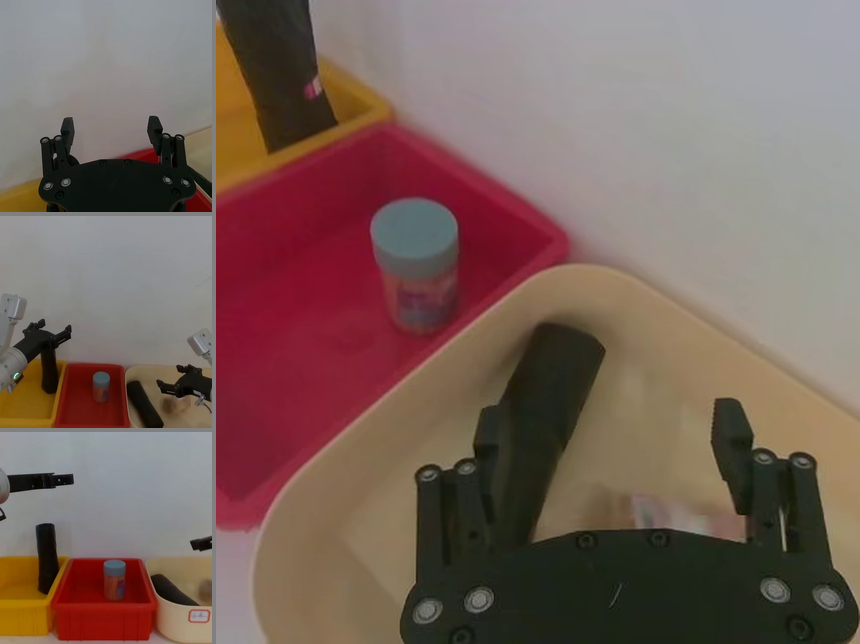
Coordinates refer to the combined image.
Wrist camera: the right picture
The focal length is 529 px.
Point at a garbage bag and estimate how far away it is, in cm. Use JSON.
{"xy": [271, 60], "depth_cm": 31.9}
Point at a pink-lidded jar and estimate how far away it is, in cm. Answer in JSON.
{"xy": [661, 514], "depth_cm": 29.8}
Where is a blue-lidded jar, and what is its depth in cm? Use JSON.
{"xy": [420, 262], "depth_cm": 29.5}
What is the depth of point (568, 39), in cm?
28.0
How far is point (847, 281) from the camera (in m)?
0.261
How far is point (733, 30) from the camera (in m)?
0.225
